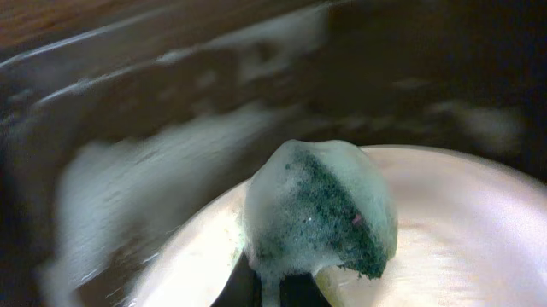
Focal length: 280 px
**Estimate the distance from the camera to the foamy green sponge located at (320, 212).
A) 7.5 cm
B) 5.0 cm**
A

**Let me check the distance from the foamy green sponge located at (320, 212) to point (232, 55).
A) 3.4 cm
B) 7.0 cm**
B

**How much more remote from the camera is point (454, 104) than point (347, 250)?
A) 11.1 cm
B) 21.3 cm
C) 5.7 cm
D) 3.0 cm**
D

